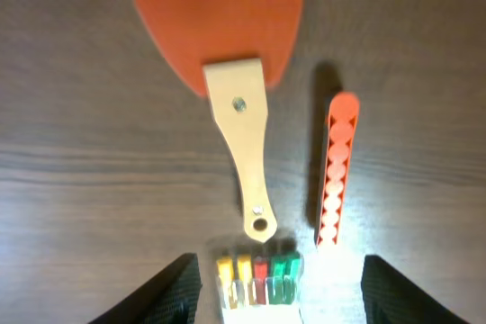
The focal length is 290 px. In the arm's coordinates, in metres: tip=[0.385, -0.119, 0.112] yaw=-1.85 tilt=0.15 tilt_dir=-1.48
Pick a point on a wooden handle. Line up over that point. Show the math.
Wooden handle: pixel (235, 77)
Where the gripper would land: (255, 156)
Gap right in the picture ~ -0.011 m
Gap up in the picture ~ 0.050 m
Picture right, in the arm's axes = (cos(yaw), sin(yaw)) = (cos(-1.85), sin(-1.85)) = (-0.276, -0.961)
Picture up, in the arm's axes = (-sin(yaw), cos(yaw)) = (0.961, -0.276)
Move = gap right * picture right + gap up * picture up = -0.011 * (-0.276, -0.961) + 0.050 * (0.961, -0.276) = (0.051, -0.003) m
Goal = tip + move = (0.385, -0.119) + (0.051, -0.003) = (0.436, -0.122) m
Distance to move = sqrt(0.051**2 + (-0.003)**2) = 0.051 m
Lined up before the move (within 0.02 m)? 0.051 >= 0.02, so no
